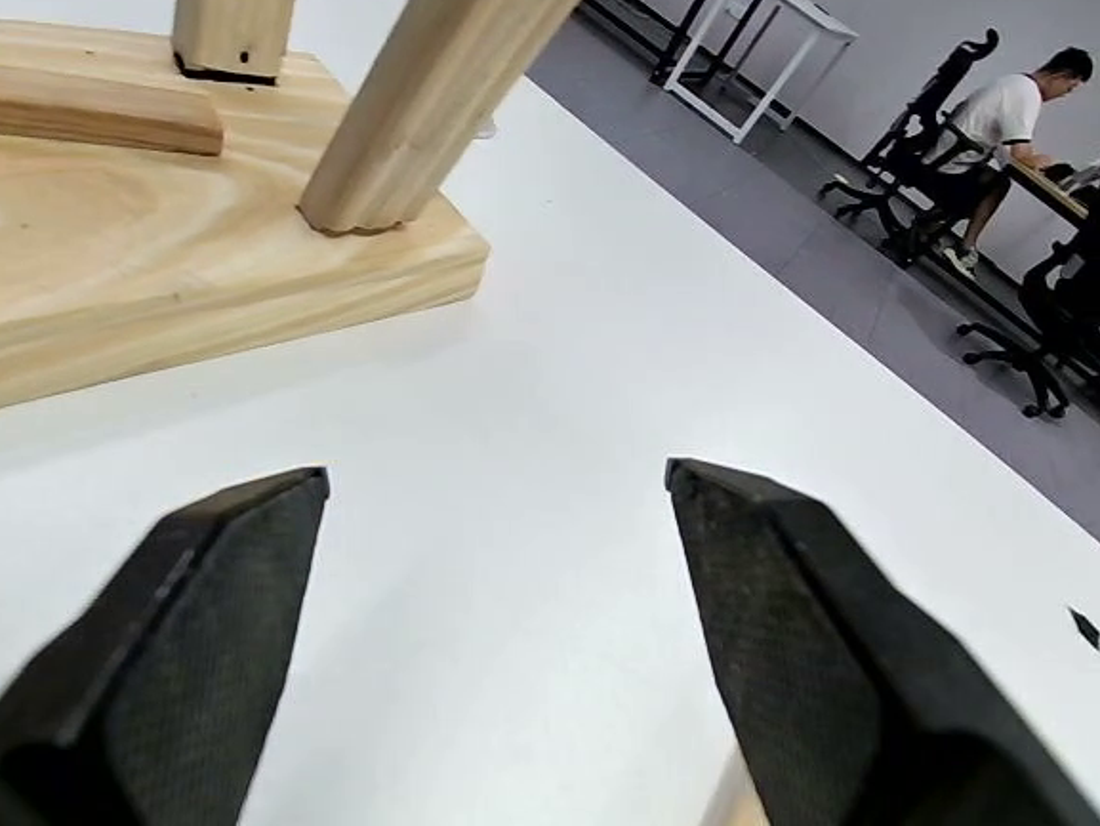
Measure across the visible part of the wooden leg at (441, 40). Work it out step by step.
Physical span ~ 3.4 cm
Opposite edges: (403, 12), (507, 90)
Apparent span = sqrt((507 - 403)**2 + (90 - 12)**2) = 130 px
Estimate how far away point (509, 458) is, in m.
0.184
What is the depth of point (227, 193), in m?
0.174
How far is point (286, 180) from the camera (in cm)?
18.9
